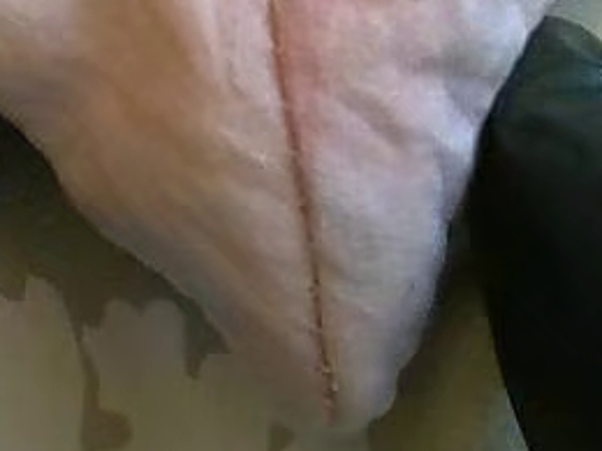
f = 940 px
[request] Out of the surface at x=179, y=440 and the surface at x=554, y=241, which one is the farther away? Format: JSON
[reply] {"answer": "surface at x=179, y=440"}
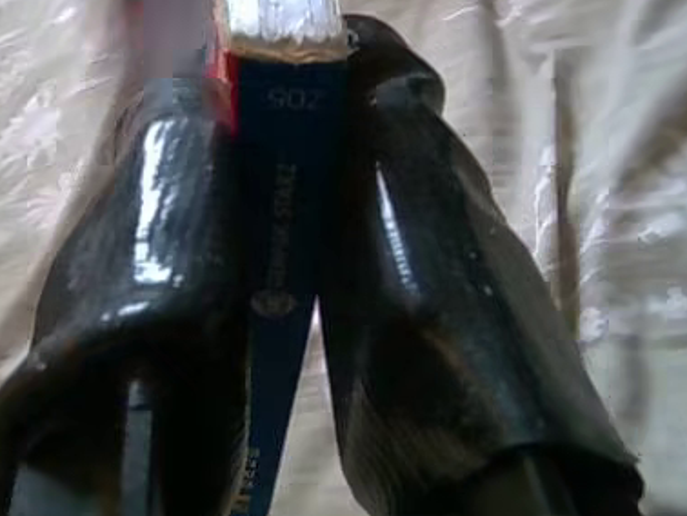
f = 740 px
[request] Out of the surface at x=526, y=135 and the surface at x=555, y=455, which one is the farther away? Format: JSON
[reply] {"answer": "surface at x=526, y=135"}
